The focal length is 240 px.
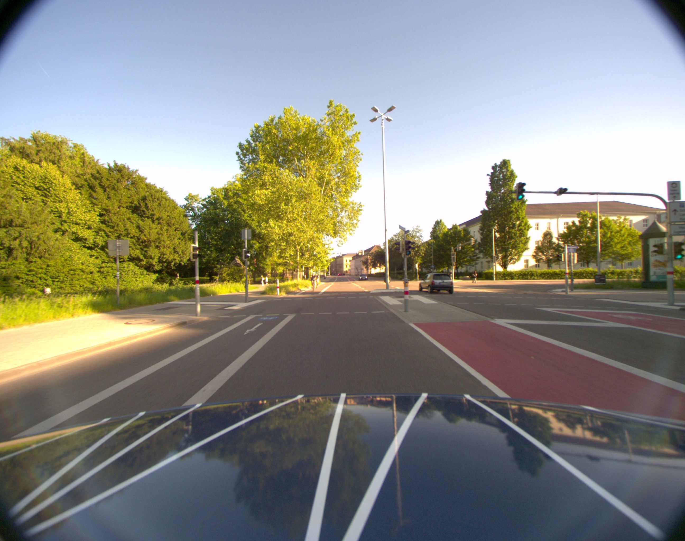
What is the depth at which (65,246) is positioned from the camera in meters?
21.1

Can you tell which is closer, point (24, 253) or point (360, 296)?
point (360, 296)

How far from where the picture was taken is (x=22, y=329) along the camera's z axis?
784 centimetres

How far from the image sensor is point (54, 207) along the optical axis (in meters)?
22.1

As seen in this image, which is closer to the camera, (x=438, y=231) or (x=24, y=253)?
(x=24, y=253)

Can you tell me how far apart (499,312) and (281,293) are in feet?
49.2

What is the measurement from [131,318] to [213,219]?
42255 millimetres

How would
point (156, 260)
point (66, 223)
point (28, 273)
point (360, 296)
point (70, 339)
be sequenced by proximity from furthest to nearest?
point (156, 260) → point (66, 223) → point (28, 273) → point (360, 296) → point (70, 339)

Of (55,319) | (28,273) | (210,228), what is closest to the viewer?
(55,319)

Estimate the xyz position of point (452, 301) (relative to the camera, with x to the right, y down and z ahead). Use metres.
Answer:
(5.66, 1.46, 12.58)

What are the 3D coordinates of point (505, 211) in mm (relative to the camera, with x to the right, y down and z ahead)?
(27433, -10382, 40896)

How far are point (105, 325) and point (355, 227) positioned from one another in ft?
127

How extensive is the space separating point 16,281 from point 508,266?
59.7 m

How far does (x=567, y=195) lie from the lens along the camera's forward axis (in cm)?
1170

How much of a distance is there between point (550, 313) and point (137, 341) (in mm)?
13624

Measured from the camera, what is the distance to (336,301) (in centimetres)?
1412

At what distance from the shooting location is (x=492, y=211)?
45464mm

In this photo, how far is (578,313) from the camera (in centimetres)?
913

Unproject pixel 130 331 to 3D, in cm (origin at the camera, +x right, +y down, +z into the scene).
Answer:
(-650, 178, 735)

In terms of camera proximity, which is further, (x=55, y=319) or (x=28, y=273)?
(x=28, y=273)

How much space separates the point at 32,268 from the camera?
18507 mm

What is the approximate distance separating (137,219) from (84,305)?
81.8 ft

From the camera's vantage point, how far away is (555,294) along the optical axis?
1773 cm
